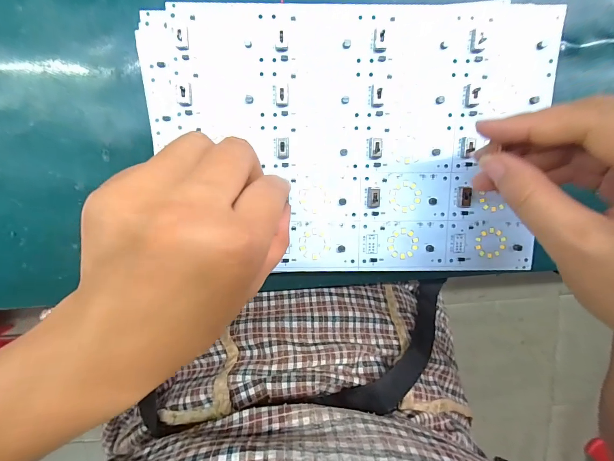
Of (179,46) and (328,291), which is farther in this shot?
(328,291)

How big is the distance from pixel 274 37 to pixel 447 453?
25.3 cm

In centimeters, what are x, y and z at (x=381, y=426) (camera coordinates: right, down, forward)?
(4.1, 10.8, 17.8)

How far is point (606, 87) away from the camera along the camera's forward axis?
22.6 cm

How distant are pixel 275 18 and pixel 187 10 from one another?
52mm

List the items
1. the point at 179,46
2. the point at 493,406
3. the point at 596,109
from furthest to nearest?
1. the point at 493,406
2. the point at 179,46
3. the point at 596,109

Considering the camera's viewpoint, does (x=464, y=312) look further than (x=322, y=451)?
Yes

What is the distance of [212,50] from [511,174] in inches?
7.12

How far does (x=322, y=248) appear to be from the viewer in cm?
21.7

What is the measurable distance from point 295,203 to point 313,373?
5.02 inches

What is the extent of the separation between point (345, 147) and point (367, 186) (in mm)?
29

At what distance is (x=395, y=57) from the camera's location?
0.193 m

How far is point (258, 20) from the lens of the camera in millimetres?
186

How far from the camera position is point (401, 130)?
0.666ft

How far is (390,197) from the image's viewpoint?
0.693 ft

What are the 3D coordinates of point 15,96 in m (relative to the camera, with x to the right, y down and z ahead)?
(-0.197, -0.091, 0.206)

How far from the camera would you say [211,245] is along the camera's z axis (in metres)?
0.119

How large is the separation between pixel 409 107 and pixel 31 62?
0.825 feet

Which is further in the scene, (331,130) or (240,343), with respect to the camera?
(240,343)

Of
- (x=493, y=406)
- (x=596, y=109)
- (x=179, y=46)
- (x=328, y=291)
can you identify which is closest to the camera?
(x=596, y=109)

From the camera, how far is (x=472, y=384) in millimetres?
1259

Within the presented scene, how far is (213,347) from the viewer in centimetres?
24.8

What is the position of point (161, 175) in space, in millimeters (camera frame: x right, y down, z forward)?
(-61, -23, 130)
